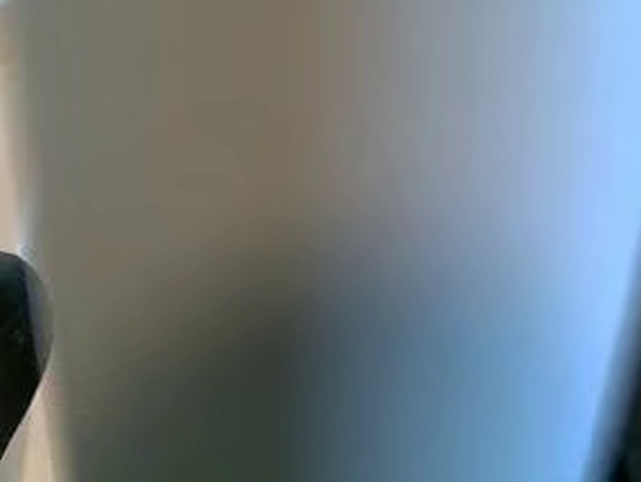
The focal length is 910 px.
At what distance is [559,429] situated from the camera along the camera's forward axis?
2.75 inches

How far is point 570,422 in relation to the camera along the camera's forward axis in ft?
0.232

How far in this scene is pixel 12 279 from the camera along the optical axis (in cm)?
8.1

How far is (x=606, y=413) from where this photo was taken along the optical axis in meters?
0.074

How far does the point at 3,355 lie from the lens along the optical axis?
0.079 metres

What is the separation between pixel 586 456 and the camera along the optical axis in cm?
7.4
